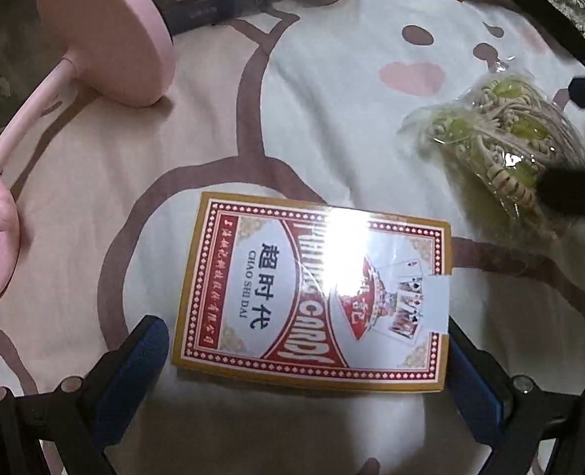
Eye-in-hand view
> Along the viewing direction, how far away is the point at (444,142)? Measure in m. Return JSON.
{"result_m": 0.125}
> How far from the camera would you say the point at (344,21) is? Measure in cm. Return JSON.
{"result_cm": 16.3}
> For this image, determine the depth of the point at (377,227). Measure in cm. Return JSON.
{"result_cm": 10.2}
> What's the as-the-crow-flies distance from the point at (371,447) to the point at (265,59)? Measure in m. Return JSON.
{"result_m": 0.183}
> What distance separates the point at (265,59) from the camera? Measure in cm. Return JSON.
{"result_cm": 14.5}
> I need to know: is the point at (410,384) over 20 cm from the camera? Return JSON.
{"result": false}
